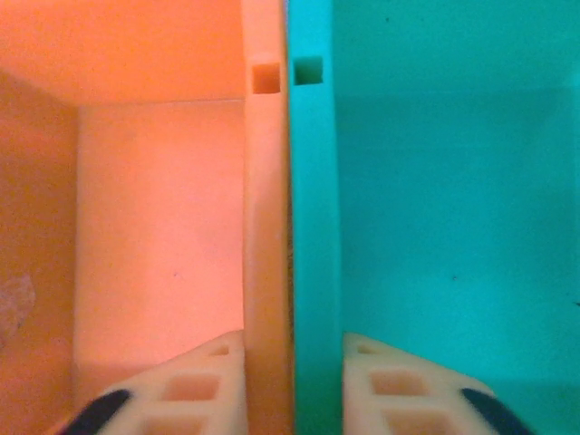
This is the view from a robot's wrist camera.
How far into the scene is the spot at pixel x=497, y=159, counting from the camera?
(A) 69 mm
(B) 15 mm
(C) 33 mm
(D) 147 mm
D

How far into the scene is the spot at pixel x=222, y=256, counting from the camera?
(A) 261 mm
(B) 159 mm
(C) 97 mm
B

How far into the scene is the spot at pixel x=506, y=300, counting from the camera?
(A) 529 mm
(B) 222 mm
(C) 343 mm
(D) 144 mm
D

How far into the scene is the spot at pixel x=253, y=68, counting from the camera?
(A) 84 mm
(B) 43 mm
A

